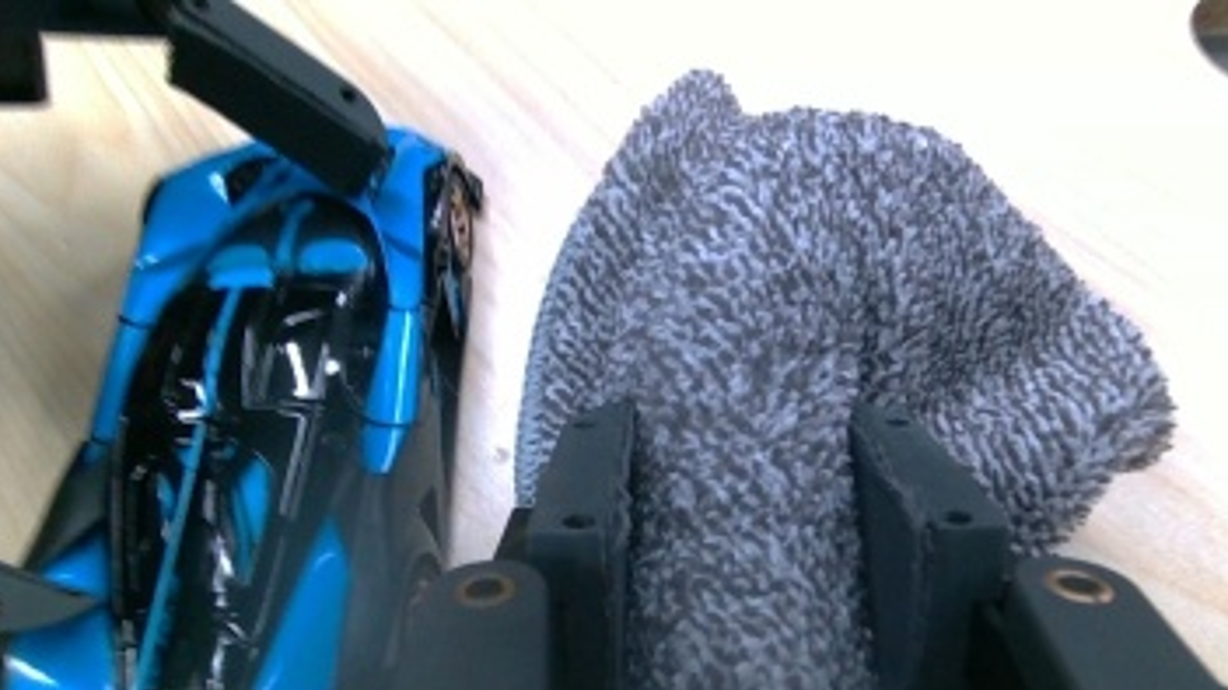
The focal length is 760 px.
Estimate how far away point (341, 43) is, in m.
0.219
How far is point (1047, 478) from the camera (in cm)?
11.0
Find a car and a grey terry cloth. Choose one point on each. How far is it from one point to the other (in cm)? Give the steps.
Car: pixel (243, 527), depth ≈ 12.3 cm
Grey terry cloth: pixel (806, 271), depth ≈ 11.1 cm
Offset in the image plane ≈ 9.8 cm
Depth offset = 12.3 - 11.1 = 1.2 cm
Total distance = √(offset in the image plane² + depth offset²) = √(9.8² + 1.2²) = 9.9 cm
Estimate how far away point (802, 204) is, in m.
0.116
